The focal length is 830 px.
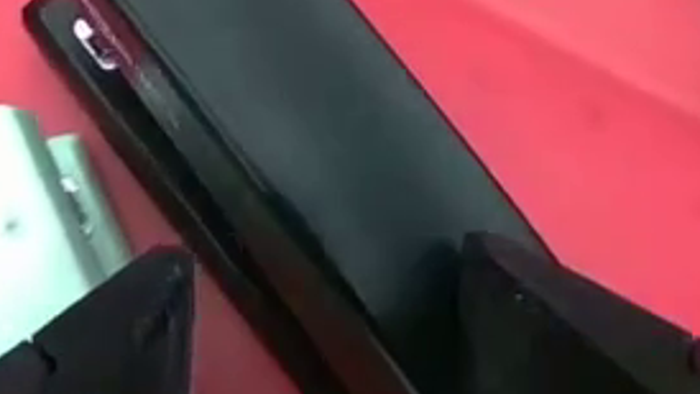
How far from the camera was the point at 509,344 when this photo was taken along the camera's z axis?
9.4 cm

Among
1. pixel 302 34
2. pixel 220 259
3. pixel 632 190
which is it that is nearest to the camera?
pixel 302 34

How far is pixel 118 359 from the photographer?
0.230 ft

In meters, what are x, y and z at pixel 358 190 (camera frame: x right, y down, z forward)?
(0.001, -0.001, 0.114)

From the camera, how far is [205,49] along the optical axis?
115mm

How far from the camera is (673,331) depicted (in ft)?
0.267

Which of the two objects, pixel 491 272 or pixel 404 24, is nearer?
pixel 491 272

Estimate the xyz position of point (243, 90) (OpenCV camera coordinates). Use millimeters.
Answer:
(-15, -15, 114)

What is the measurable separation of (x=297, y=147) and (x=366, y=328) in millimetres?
26

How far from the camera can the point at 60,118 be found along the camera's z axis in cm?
16.8

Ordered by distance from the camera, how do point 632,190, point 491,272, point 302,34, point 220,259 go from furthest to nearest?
1. point 632,190
2. point 220,259
3. point 302,34
4. point 491,272

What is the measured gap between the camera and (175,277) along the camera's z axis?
3.51 inches

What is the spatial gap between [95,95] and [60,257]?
0.167ft

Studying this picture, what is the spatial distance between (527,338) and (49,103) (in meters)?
0.118

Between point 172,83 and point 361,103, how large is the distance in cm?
2.7

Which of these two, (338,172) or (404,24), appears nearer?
(338,172)

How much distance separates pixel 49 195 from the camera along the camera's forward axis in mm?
110

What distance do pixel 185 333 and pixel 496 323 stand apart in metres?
0.035

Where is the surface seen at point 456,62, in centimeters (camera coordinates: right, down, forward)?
(2.2, -2.9, 17.8)

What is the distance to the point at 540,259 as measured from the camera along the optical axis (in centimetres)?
9.9

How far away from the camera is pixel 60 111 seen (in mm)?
168

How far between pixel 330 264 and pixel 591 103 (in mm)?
89

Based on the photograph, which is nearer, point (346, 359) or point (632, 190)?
point (346, 359)
